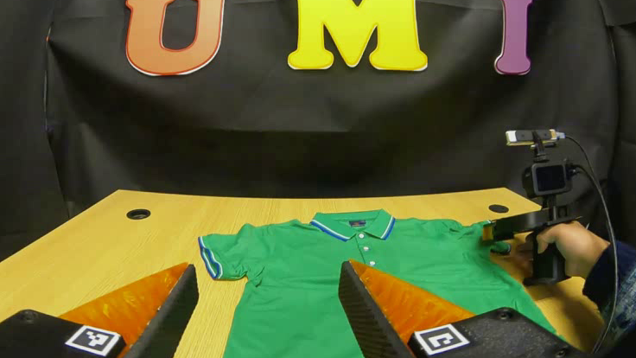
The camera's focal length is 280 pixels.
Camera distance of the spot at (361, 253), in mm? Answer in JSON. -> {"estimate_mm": 416}
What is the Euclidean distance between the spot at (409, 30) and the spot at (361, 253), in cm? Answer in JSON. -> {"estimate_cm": 53.9}
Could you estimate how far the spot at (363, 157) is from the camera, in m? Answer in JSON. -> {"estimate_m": 0.636}
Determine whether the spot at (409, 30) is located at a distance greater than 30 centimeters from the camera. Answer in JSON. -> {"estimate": true}
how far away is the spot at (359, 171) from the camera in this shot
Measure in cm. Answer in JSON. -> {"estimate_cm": 64.9}
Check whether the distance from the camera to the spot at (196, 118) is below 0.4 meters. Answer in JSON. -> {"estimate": false}
